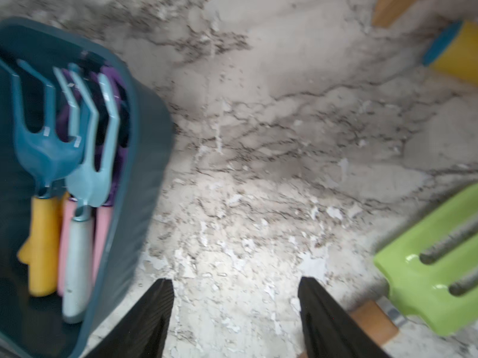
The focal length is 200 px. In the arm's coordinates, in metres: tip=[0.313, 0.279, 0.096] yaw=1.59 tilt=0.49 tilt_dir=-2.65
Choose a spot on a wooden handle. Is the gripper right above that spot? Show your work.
Wooden handle: at (368, 316)
Where the gripper would land: (253, 235)
Offset right in the image ≈ 0.087 m
Offset up in the image ≈ -0.045 m
Image right, in the arm's axes = (cos(yaw), sin(yaw)) = (cos(1.59), sin(1.59)) = (-0.019, 1.000)
Image up, in the arm's axes = (-sin(yaw), cos(yaw)) = (-1.000, -0.019)
Move = offset right · image right + offset up · image up = 0.087 · (-0.019, 1.000) + (-0.045) · (-1.000, -0.019) = (0.043, 0.088) m
New position = tip + move = (0.313, 0.279) + (0.043, 0.088) = (0.356, 0.367) m
Length of the move = √(0.043² + 0.088²) = 0.098 m
Lined up (within 0.02 m)? 0.098 ≥ 0.02, so no
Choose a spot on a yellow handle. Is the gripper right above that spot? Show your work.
Yellow handle: at (38, 252)
Where the gripper would land: (253, 235)
Offset right in the image ≈ -0.199 m
Offset up in the image ≈ -0.020 m
Image right, in the arm's axes = (cos(yaw), sin(yaw)) = (cos(1.59), sin(1.59)) = (-0.019, 1.000)
Image up, in the arm's axes = (-sin(yaw), cos(yaw)) = (-1.000, -0.019)
Move = offset right · image right + offset up · image up = -0.199 · (-0.019, 1.000) + (-0.020) · (-1.000, -0.019) = (0.024, -0.199) m
New position = tip + move = (0.313, 0.279) + (0.024, -0.199) = (0.337, 0.080) m
Length of the move = √(0.024² + (-0.199)²) = 0.200 m
Lined up (within 0.02 m)? 0.200 ≥ 0.02, so no
